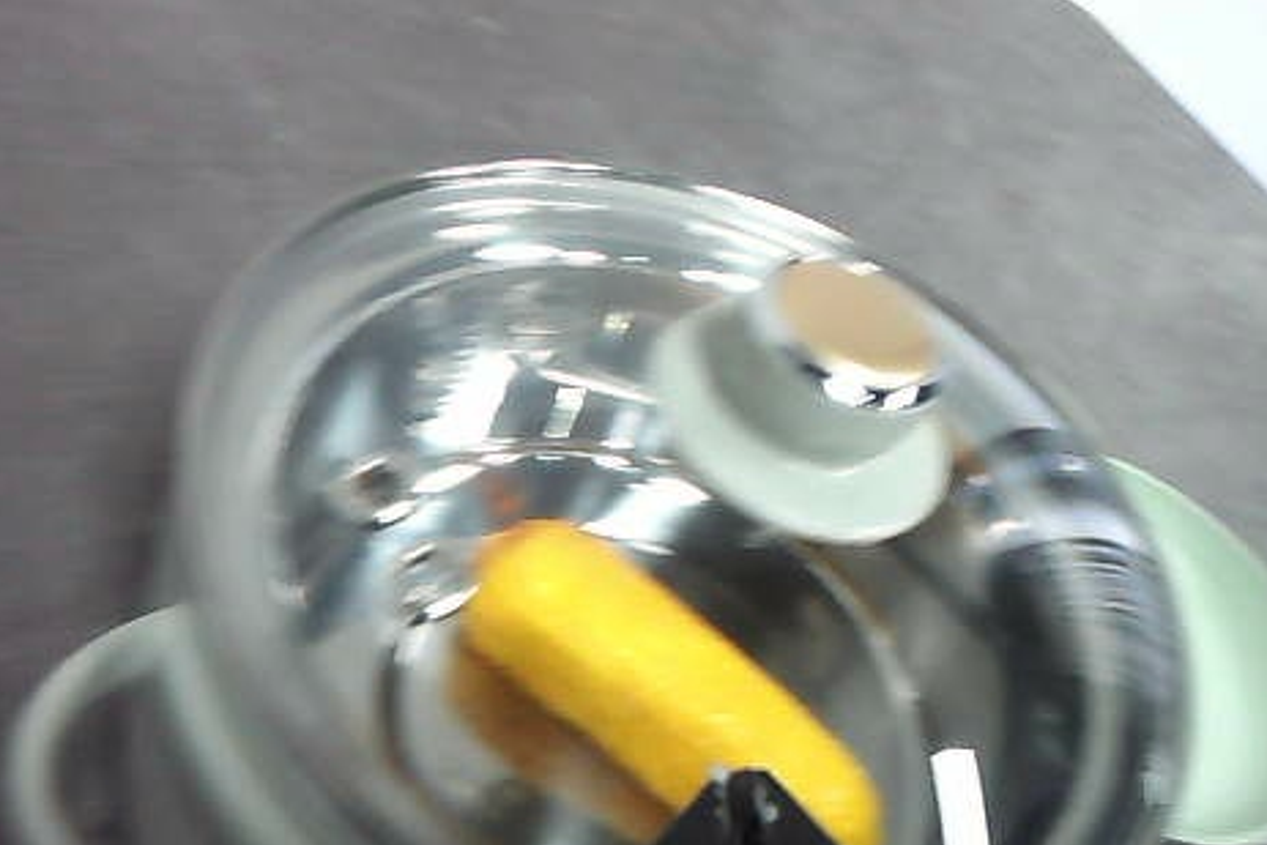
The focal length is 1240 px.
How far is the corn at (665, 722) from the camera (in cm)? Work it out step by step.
Actual size ≈ 4.3 cm
Endpoints: (628, 769), (729, 644)
Apparent size = √((729 - 628)² + (769 - 644)²) = 161 px
Distance = focal length × actual size / apparent size = 1240 × 4.3 / 161 = 33.1 cm
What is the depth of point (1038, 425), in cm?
36.3
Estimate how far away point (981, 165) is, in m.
0.81
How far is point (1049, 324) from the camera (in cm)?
70.8
